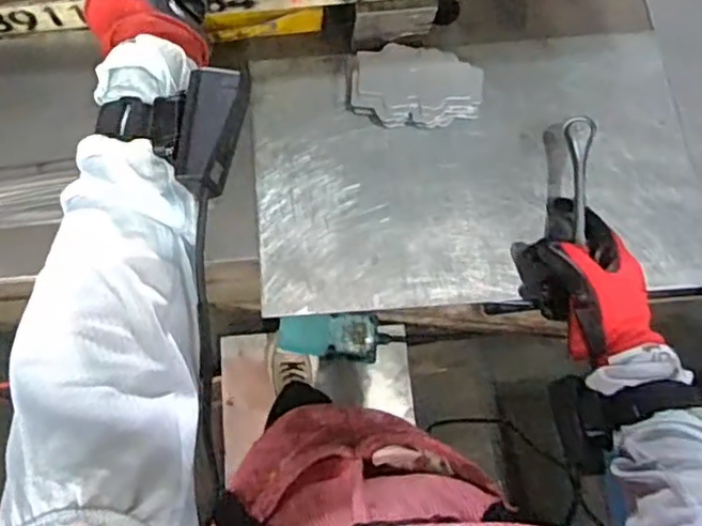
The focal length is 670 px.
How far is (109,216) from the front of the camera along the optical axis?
353 mm

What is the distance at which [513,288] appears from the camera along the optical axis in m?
0.65

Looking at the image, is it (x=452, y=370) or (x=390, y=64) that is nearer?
(x=390, y=64)

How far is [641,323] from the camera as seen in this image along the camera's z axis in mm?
574

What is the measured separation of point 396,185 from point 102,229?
1.191 feet

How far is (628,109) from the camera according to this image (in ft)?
2.24

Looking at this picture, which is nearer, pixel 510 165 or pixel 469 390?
pixel 510 165

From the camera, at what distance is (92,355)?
32.9cm

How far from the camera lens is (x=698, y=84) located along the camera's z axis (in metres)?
0.69

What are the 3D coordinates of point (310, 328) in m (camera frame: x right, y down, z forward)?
(-0.085, 0.125, 1.344)

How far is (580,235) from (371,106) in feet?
0.73

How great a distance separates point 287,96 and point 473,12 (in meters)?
0.22

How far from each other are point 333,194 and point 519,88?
216mm

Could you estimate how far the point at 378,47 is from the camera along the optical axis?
0.65 meters

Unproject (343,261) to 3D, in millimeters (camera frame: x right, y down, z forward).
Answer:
(-9, -4, 641)

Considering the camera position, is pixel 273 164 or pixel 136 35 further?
pixel 273 164

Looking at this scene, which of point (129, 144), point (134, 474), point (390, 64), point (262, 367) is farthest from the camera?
point (262, 367)

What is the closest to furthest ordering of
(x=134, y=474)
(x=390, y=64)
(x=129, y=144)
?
(x=134, y=474) → (x=129, y=144) → (x=390, y=64)

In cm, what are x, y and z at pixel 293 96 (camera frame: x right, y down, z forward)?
(-5.9, -17.0, 65.9)

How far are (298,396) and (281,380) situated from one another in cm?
4.6

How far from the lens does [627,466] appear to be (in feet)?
1.76

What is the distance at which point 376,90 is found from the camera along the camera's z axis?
0.64 metres

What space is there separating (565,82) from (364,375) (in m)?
0.88
